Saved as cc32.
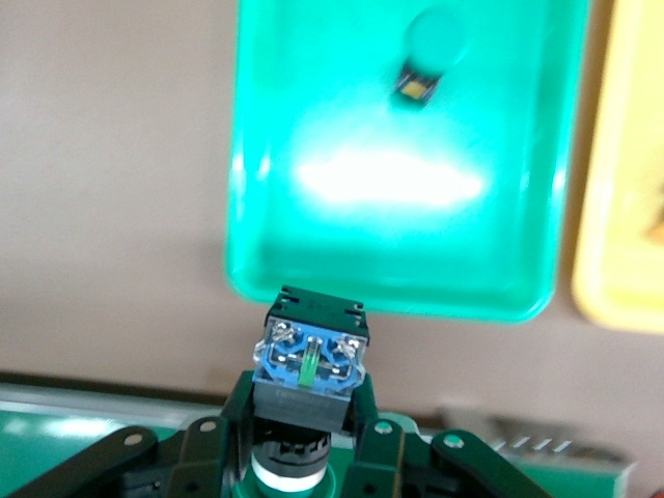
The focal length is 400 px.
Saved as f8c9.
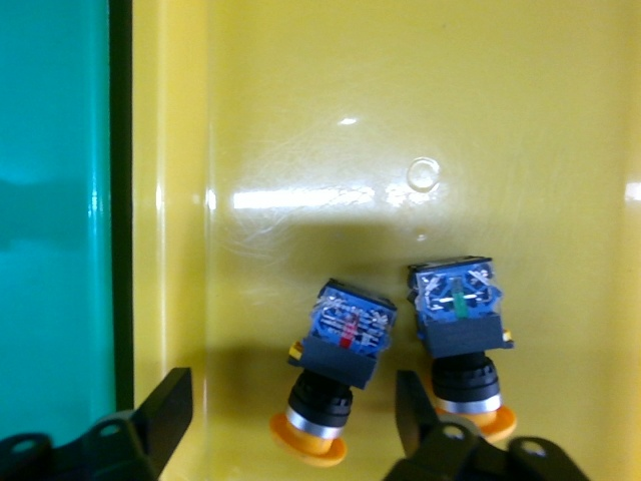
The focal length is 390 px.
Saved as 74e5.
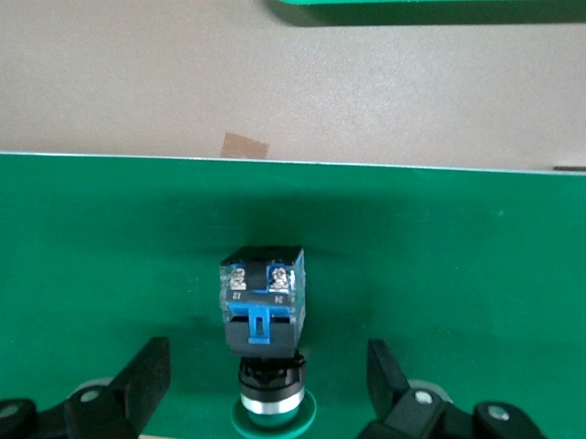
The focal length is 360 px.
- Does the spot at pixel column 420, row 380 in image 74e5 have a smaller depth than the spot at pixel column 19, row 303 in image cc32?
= yes
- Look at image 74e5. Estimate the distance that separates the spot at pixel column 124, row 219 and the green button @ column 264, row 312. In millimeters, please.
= 86
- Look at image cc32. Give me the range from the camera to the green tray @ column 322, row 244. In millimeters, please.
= 332
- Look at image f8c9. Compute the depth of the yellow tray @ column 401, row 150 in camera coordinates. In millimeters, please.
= 190
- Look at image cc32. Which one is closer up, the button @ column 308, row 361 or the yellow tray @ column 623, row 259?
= button
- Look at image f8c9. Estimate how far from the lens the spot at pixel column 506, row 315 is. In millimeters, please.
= 193
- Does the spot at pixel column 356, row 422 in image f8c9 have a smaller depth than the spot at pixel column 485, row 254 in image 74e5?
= no
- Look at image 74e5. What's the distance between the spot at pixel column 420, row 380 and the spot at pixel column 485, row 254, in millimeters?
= 67
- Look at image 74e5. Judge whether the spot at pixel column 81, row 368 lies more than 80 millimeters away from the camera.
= yes
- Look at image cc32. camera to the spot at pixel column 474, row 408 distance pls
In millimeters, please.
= 337
